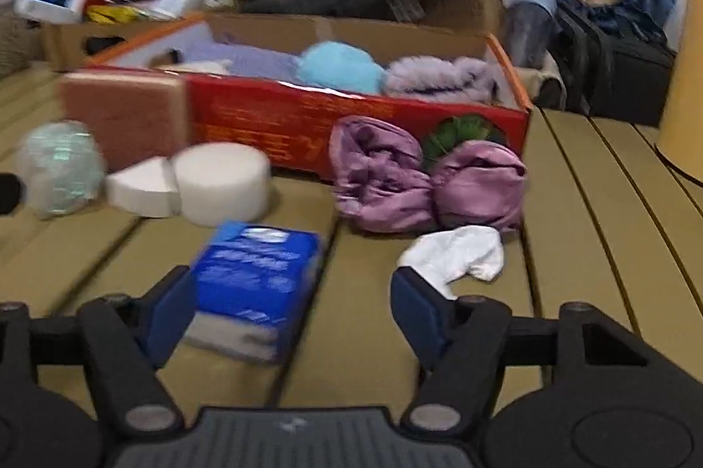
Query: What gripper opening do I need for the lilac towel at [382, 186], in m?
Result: Approximately 0.050 meters
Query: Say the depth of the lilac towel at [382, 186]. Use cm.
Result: Approximately 27.4 centimeters
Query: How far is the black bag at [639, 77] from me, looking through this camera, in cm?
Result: Approximately 58.4 centimeters
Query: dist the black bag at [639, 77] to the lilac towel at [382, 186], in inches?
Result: Approximately 22.6 inches
